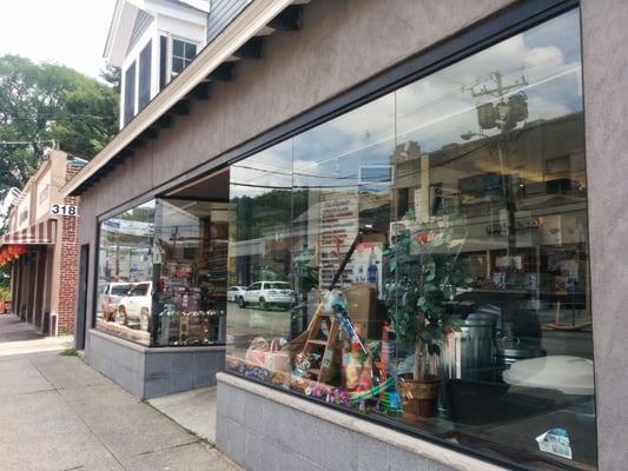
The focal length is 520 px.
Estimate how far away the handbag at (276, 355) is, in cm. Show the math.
Edges: (278, 338), (278, 372)
Real size ≈ 34.2 cm
Size in pixels = 372 - 338 = 34 px
Depth = focal length * real size / size in pixels = 520 * 34.2 / 34 = 523.1 cm
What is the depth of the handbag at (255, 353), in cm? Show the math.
Edges: (261, 336), (254, 364)
Real size ≈ 30.3 cm
Size in pixels = sqrt((261 - 254)^2 + (364 - 336)^2) = 29 px
Depth = focal length * real size / size in pixels = 520 * 30.3 / 29 = 543.3 cm
